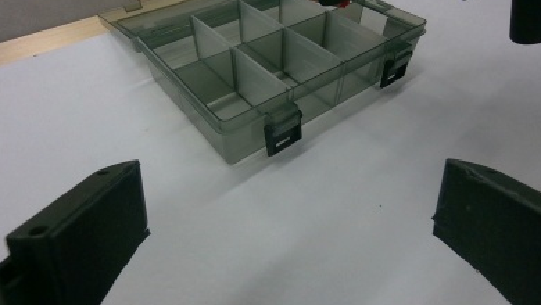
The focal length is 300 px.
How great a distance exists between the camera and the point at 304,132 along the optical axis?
0.218 metres

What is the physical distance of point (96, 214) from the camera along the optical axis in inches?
2.70

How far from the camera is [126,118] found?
0.226 m

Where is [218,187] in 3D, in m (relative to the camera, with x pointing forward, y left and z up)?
(0.186, 0.032, -0.022)

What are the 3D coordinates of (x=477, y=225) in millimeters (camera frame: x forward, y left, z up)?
(66, -45, -16)

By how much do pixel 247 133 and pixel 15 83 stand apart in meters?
0.222

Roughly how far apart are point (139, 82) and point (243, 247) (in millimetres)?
176

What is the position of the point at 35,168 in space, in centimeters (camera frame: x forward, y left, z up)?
(19.3, 15.4, -1.0)

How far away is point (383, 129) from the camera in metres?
0.223

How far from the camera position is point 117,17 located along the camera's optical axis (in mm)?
330

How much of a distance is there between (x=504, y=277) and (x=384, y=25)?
24.8cm

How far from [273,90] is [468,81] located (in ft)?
0.609

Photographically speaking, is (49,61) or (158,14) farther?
(158,14)

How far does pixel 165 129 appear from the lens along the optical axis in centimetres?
21.9

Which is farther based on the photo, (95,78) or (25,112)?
(95,78)

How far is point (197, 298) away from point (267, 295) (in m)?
0.033

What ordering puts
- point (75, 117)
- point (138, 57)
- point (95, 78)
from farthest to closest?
point (138, 57) → point (95, 78) → point (75, 117)

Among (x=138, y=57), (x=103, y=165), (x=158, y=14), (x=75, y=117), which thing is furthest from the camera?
(x=158, y=14)

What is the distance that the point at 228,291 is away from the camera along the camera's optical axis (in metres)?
0.146

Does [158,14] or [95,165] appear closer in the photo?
[95,165]

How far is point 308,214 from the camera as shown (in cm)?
17.5

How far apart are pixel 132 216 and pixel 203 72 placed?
0.155 meters

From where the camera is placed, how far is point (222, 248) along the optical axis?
160 mm
